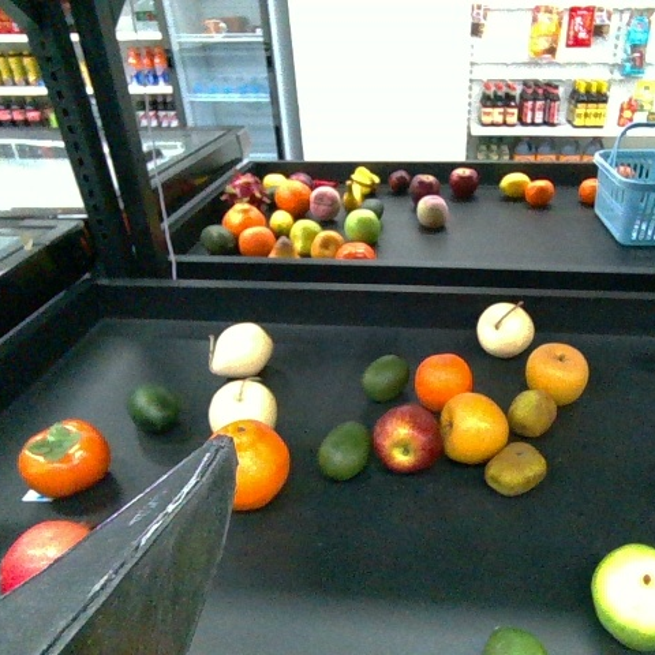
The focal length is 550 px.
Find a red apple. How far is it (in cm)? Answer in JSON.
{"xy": [405, 435], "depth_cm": 63.1}
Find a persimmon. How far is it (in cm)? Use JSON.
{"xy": [63, 456], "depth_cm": 59.5}
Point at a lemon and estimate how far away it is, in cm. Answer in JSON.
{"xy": [513, 184], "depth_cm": 156.6}
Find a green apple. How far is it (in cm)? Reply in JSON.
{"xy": [644, 597], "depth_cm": 46.7}
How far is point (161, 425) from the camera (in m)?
0.705
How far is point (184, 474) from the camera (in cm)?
8.6
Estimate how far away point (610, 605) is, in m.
0.474
